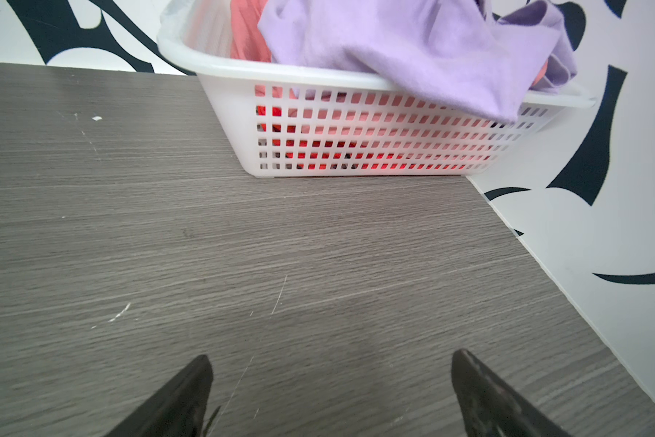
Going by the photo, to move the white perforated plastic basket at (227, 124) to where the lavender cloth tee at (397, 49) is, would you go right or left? Right
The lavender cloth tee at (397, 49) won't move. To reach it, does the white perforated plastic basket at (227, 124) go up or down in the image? Up
